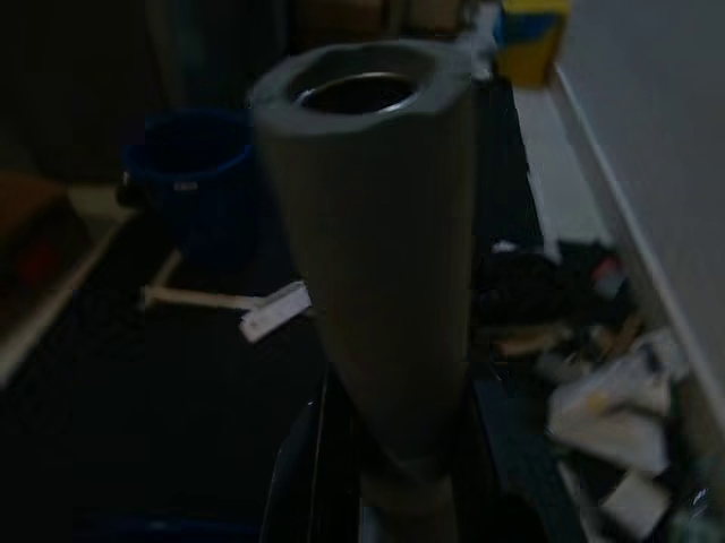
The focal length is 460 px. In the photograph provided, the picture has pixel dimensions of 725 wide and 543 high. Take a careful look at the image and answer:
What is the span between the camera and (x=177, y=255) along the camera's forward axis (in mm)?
986

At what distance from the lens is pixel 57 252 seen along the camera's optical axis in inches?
36.41

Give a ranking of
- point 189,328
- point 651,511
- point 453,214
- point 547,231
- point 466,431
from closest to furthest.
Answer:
point 453,214
point 466,431
point 651,511
point 189,328
point 547,231

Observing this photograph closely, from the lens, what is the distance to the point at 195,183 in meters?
0.80

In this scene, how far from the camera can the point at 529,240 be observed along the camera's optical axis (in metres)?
1.01

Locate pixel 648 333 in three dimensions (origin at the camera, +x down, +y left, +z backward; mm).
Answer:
(120, -503, -811)

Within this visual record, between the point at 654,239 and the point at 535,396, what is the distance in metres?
0.39

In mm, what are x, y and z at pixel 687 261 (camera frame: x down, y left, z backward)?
(-5, -531, -754)

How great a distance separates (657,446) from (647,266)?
33.9 centimetres

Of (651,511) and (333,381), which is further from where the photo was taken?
(651,511)

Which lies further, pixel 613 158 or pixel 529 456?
pixel 613 158

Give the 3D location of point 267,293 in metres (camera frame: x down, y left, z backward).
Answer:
(0.056, 0.184, -0.904)

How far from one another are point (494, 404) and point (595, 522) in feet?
2.08

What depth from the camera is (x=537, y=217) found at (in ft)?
3.52

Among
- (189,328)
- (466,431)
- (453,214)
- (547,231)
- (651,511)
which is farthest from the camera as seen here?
(547,231)

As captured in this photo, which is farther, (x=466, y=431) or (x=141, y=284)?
(x=141, y=284)

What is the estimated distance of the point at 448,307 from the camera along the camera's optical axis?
6.1 centimetres

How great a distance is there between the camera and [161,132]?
923 millimetres

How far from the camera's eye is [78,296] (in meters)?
0.91

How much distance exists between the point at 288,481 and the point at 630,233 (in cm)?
102.1

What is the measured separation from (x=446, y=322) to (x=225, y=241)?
900 millimetres

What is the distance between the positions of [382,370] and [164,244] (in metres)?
1.04

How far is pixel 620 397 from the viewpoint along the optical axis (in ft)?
2.16
